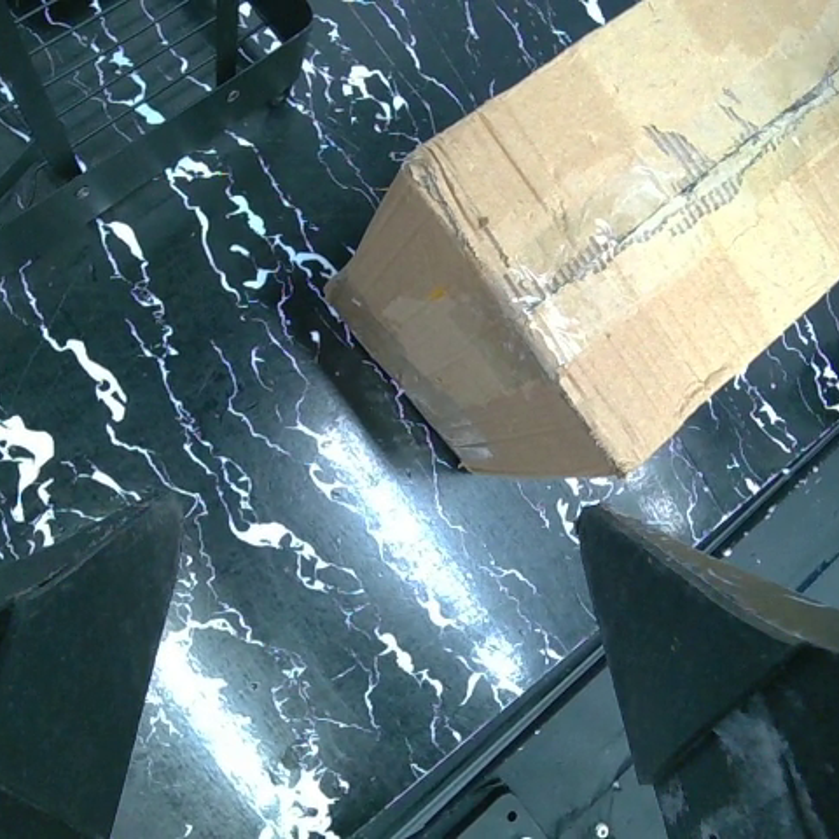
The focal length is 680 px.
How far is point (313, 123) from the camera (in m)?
0.429
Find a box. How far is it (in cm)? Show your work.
Location: (582, 257)
Edges: (533, 73), (765, 349)
Span in pixels = √((765 - 533)² + (349 - 73)²) = 361 px
Actual span ≈ 14.7 cm
Distance from the camera = focal length · actual span / span in pixels = 680 · 14.7 / 361 = 27.7 cm
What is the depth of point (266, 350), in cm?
40.8
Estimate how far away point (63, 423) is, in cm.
37.6
